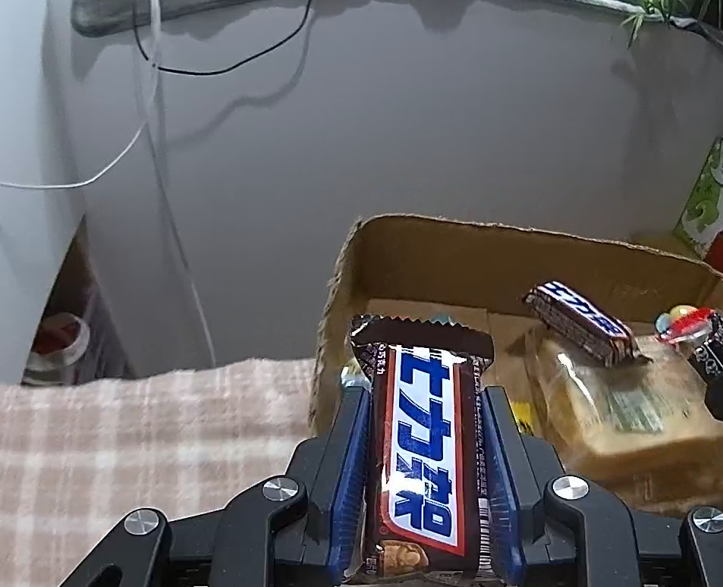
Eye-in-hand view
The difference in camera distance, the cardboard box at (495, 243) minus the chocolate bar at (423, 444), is 170 millimeters.
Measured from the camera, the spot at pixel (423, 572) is 85 millimeters away.
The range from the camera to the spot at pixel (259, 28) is 482 millimeters.
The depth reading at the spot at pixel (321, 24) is 494 millimeters.
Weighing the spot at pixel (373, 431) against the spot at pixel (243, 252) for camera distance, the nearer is the spot at pixel (373, 431).
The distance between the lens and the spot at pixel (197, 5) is 442 millimeters.
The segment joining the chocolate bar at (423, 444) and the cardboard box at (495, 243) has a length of 194 millimeters.
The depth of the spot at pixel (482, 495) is 96 millimeters.
